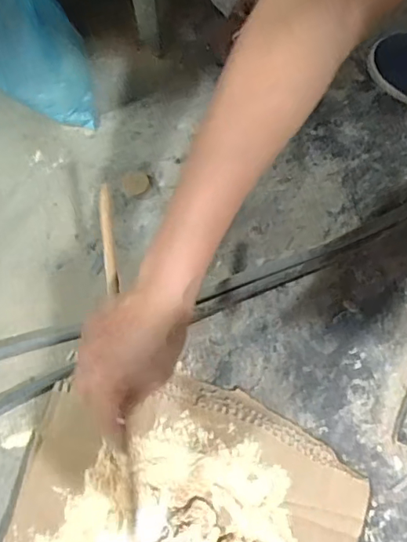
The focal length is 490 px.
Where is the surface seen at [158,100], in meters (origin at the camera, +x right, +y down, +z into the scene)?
(-0.052, -0.199, 0.557)

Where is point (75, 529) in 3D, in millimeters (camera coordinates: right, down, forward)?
(-110, 218, 445)

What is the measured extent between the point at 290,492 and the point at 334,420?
7.5 cm

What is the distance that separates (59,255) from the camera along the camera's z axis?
0.513m

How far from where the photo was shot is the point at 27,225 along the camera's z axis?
52.3cm

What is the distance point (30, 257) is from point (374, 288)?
1.162 ft

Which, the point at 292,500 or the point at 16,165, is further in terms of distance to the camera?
the point at 16,165

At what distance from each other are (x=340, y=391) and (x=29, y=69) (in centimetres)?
44.1

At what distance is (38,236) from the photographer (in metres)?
0.518

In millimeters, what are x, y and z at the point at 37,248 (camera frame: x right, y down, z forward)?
(-176, -25, 514)

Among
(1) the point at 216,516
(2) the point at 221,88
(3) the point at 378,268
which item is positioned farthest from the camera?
(3) the point at 378,268

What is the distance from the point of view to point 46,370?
1.619ft

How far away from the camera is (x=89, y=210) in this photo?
1.716ft

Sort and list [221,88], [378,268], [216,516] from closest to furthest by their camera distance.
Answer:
[221,88] → [216,516] → [378,268]

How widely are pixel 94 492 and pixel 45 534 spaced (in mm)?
50

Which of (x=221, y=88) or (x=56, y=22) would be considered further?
(x=56, y=22)

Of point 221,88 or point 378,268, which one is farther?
point 378,268

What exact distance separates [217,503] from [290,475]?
0.227ft

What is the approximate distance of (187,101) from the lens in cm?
55.9

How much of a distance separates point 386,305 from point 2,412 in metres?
0.386

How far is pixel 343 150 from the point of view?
548 millimetres

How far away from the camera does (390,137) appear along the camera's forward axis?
21.79 inches

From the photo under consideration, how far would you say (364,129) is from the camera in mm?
557
